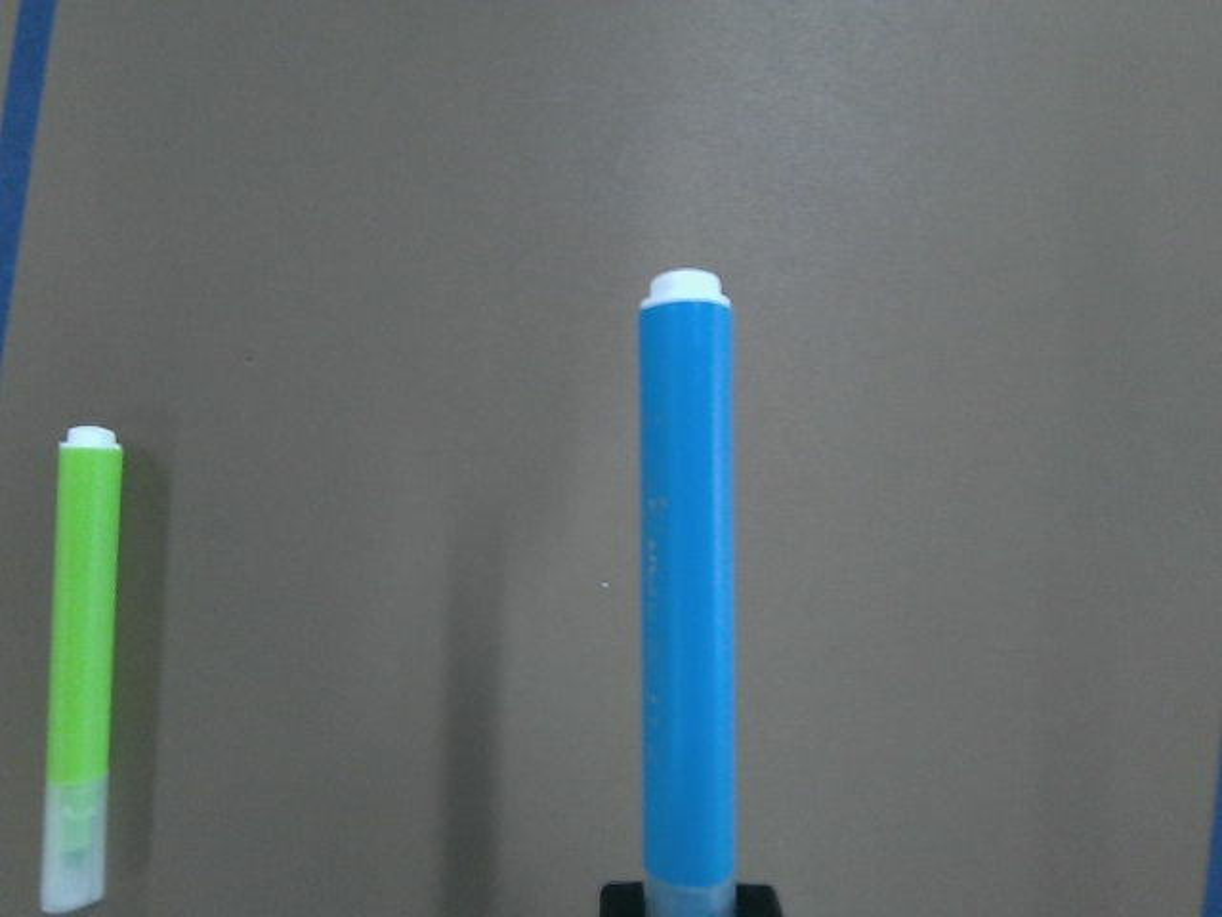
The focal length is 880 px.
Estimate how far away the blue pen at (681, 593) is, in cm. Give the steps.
True span: about 1.4 cm
Endpoints: (643, 593), (731, 593)
Apparent span = 731 - 643 = 88 px
Distance = focal length * true span / apparent span = 880 * 1.4 / 88 = 14.0 cm
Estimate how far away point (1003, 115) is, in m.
0.282
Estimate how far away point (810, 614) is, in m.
0.272
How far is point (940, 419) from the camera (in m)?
0.278
